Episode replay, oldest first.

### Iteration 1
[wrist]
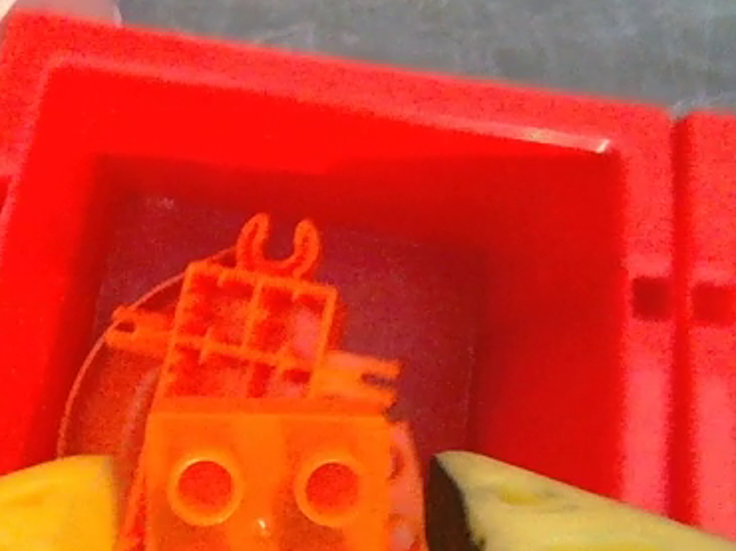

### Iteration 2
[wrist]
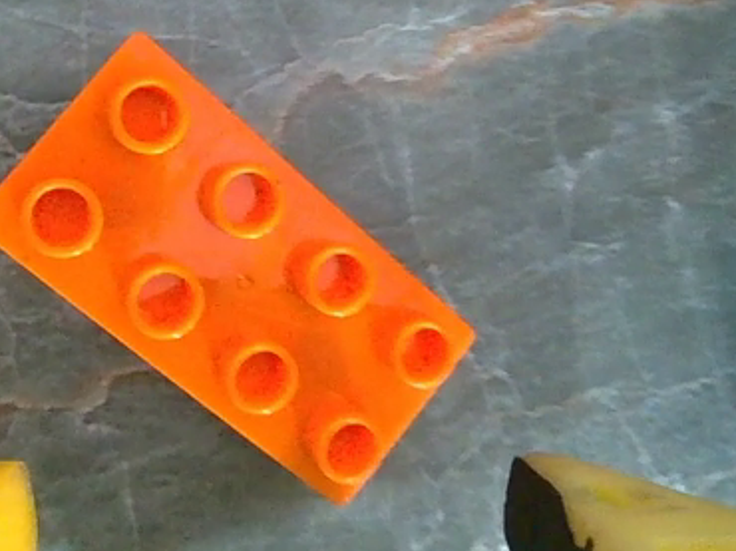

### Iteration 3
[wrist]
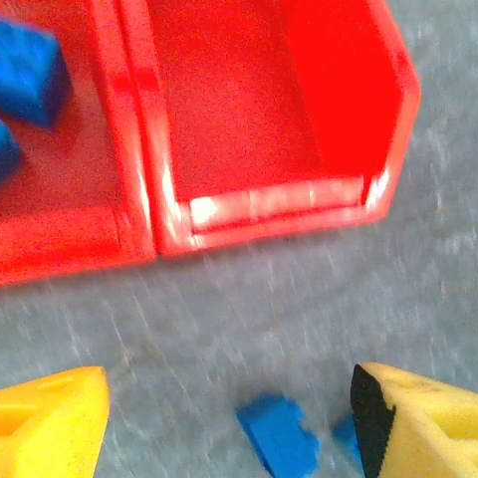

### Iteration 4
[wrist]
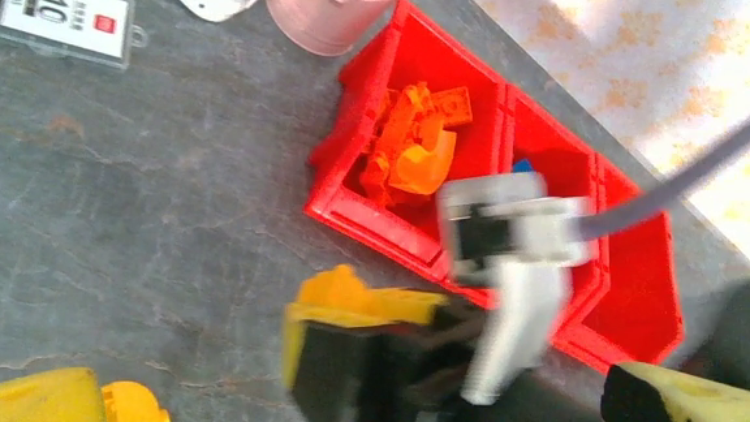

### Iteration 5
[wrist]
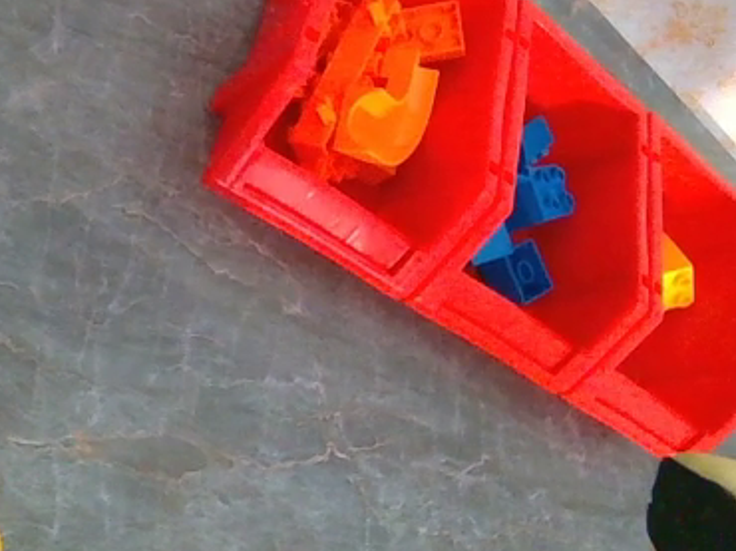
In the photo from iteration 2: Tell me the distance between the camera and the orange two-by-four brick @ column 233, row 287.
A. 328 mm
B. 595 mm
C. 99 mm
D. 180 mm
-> C. 99 mm
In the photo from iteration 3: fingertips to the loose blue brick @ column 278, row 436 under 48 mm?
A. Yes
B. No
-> B. No
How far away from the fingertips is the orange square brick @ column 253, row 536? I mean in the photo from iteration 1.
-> 5 mm
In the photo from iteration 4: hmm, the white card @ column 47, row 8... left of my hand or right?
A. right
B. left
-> B. left
